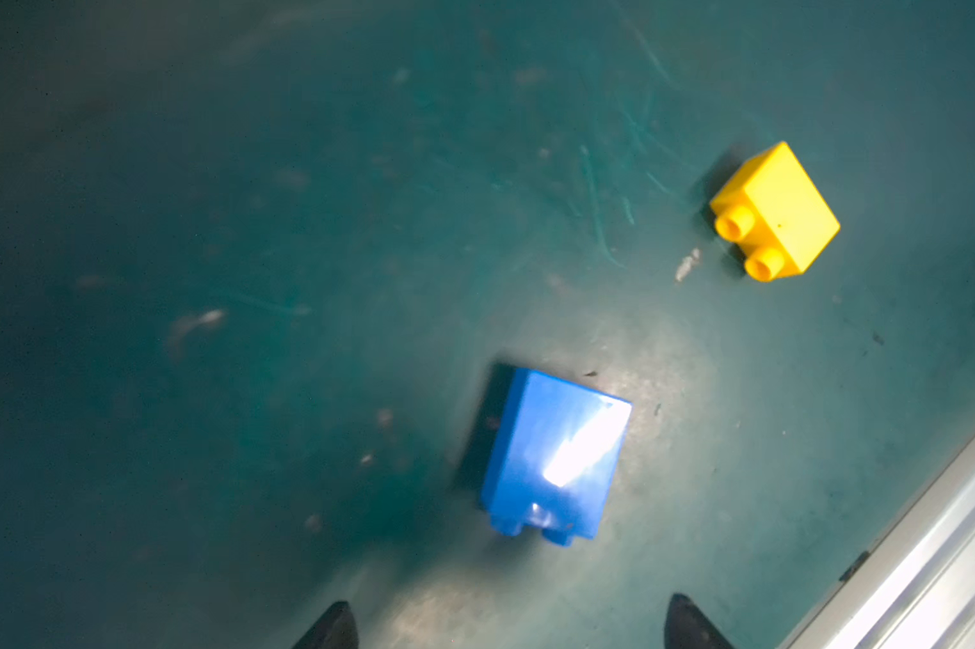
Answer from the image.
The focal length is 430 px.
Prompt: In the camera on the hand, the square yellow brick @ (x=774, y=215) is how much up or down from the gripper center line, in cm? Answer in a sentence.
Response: In the eye-in-hand camera, the up/down gap between the gripper's aim and the square yellow brick @ (x=774, y=215) is 6.5 cm up.

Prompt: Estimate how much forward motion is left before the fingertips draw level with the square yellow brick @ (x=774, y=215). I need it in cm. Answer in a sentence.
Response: To be level with the square yellow brick @ (x=774, y=215), the gripper must still advance 7.0 cm.

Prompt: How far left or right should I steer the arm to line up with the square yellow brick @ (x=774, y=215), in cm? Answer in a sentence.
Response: To line the gripper up with the square yellow brick @ (x=774, y=215), it needs to move 8.1 cm right.

